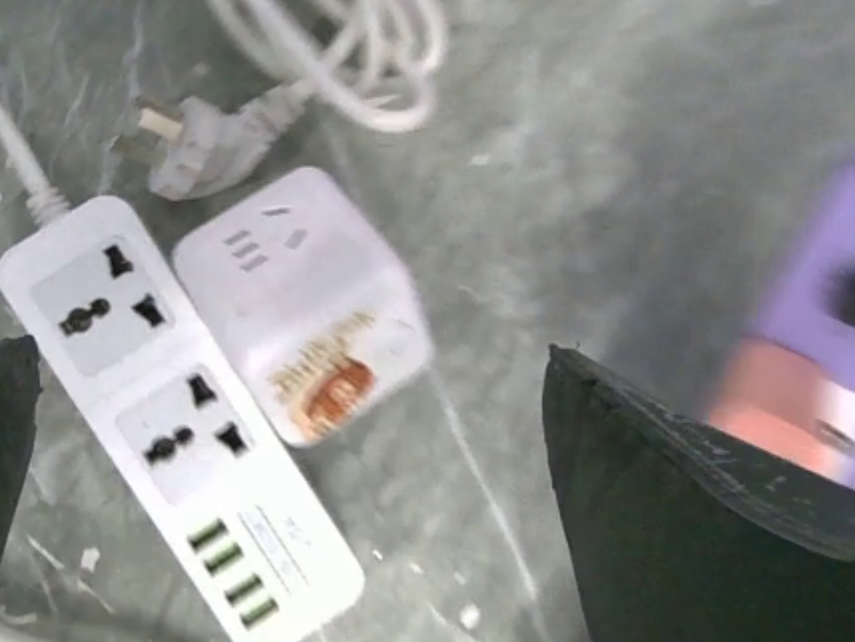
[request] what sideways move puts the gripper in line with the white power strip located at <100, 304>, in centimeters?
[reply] left 6.6 centimeters
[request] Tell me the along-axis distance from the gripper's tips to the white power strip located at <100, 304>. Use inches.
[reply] 3.1 inches
